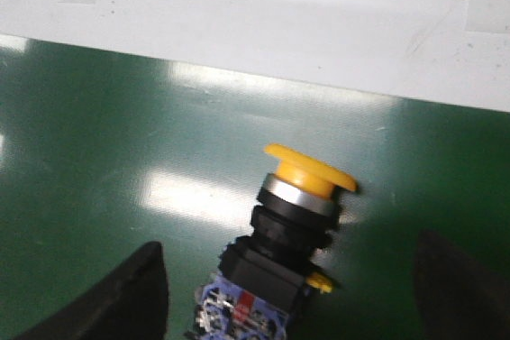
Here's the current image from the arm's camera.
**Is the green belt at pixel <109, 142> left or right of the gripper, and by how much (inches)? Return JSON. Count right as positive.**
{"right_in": -3.4}

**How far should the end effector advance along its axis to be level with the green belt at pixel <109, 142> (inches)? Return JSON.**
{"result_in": 3.9}

